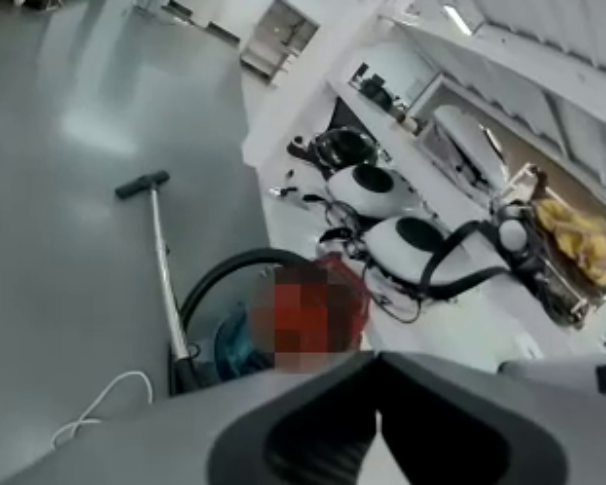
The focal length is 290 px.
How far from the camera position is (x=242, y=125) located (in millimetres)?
2132

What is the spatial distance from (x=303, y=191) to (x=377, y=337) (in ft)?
2.172

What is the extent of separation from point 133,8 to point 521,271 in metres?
4.292

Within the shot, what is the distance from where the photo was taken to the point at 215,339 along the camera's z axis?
794 mm

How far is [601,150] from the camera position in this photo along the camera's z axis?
0.557 m

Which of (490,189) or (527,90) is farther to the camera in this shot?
(490,189)

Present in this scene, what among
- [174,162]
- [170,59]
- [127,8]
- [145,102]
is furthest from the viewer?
[127,8]

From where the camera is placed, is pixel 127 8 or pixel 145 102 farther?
pixel 127 8

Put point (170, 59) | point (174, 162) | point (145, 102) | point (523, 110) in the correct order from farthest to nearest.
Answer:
point (170, 59) → point (145, 102) → point (174, 162) → point (523, 110)

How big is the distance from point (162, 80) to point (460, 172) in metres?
2.115

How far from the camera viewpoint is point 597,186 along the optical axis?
2.404 feet

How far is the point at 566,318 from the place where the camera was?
0.470 meters

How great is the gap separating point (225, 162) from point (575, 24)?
1834 mm

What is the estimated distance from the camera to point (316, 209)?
3.808ft

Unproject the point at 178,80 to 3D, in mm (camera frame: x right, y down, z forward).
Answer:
(-1021, -1219, 2079)

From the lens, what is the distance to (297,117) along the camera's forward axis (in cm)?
153.7

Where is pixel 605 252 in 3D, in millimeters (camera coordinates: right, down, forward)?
(615, 41, 414)

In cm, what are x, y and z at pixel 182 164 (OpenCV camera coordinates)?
(-61.1, -37.4, 143.0)

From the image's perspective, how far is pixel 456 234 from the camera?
2.055 feet

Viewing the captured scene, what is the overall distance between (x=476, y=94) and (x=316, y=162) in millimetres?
928

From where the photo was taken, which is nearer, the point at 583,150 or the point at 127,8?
the point at 583,150

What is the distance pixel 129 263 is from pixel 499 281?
41.16 inches

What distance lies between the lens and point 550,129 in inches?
31.84
